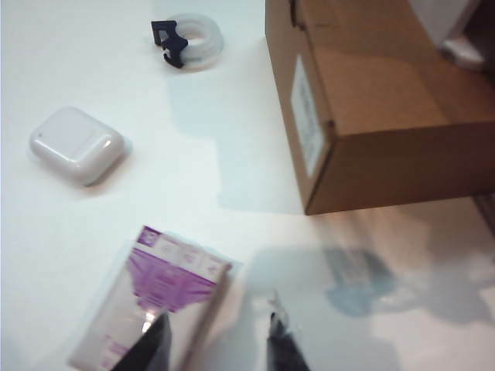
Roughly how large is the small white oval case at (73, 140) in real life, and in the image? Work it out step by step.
Physical span ~ 5.3 cm
Endpoints: (47, 120), (107, 168)
Span in pixels = sqrt((107 - 47)**2 + (168 - 120)**2) = 77 px
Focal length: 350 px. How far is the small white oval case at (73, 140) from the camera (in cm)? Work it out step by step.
Distance = focal length * physical span / span in pixels = 350 * 5.3 / 77 = 24.1 cm
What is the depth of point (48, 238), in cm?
22.0
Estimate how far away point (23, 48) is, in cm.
29.8
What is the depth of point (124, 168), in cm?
24.4
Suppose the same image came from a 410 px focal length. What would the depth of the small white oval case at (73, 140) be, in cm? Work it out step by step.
Distance = focal length * physical span / span in pixels = 410 * 5.3 / 77 = 28.2 cm
